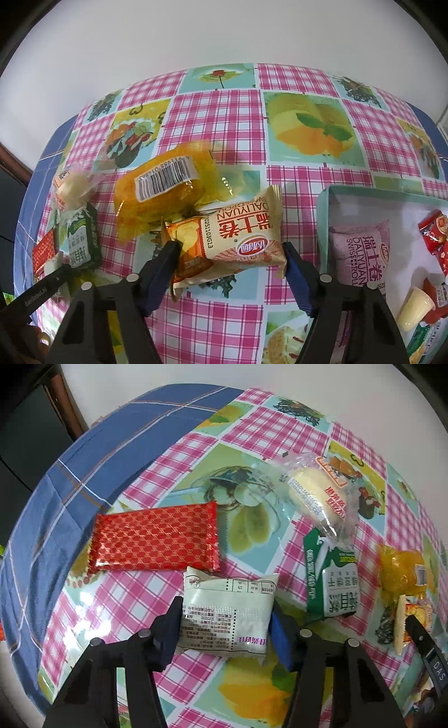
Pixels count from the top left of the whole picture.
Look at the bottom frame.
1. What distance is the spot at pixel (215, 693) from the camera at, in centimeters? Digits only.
10.2
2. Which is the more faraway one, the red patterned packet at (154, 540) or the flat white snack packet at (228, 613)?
red patterned packet
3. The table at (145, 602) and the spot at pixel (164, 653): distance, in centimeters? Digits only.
6.5
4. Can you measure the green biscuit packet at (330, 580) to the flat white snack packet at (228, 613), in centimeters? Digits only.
7.6
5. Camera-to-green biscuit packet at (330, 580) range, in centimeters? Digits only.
10.5
